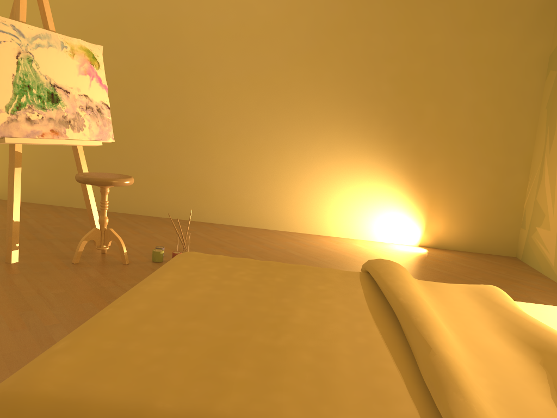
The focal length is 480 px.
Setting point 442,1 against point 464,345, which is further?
point 442,1

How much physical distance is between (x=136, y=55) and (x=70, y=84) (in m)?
1.43

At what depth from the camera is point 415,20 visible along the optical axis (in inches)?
168

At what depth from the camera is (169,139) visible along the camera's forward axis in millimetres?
4667

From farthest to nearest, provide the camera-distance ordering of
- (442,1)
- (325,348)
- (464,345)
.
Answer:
(442,1)
(464,345)
(325,348)

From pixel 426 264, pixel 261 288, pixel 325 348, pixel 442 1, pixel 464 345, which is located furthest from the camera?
pixel 442 1

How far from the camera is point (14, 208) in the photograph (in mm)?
2905

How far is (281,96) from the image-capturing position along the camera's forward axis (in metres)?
4.50

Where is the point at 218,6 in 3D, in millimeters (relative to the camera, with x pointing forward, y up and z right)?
(4447, 1868, -549)

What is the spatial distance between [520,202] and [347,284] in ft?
11.2

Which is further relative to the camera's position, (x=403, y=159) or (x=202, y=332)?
(x=403, y=159)

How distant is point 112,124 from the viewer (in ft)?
15.5

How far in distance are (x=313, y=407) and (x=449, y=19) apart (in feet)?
13.8

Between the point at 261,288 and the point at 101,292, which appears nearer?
the point at 261,288

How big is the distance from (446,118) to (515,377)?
3664 mm

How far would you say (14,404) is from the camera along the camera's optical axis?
79 centimetres

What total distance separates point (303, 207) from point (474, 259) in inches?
62.7

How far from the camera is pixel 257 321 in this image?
1.21 meters

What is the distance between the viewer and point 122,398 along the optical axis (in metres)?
0.82

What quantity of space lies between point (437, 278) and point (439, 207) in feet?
4.00

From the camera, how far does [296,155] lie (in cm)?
455

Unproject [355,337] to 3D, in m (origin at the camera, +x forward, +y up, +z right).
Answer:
(1.17, -0.31, 0.19)

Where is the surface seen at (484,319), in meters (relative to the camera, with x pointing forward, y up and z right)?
(1.38, -0.32, 0.59)
